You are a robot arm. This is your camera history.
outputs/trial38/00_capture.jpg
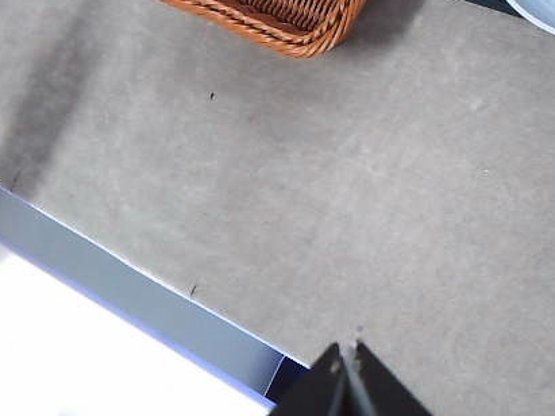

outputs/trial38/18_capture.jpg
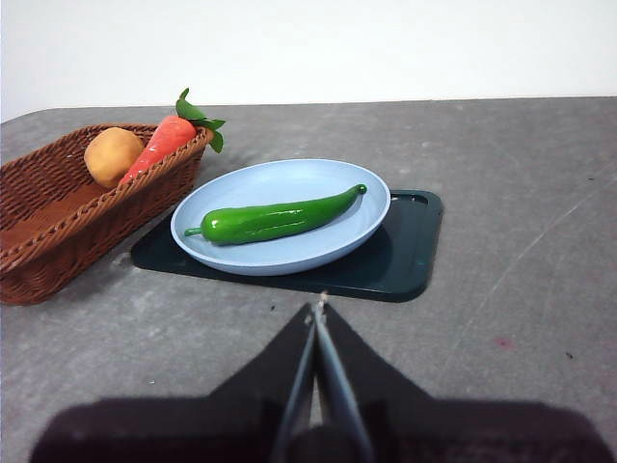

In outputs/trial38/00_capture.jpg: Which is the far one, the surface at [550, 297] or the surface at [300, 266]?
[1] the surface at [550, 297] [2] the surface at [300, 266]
[2] the surface at [300, 266]
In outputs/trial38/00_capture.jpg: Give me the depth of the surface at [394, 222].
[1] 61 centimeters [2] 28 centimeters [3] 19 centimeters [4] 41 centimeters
[4] 41 centimeters
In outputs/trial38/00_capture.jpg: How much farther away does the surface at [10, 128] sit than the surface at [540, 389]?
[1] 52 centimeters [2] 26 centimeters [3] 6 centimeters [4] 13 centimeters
[2] 26 centimeters
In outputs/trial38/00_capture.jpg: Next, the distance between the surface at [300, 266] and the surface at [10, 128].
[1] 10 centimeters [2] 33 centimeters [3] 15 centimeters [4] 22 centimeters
[2] 33 centimeters
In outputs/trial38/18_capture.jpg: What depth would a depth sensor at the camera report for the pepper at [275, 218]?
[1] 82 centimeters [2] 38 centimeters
[2] 38 centimeters
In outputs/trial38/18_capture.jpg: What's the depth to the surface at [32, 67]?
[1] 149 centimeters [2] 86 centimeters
[2] 86 centimeters
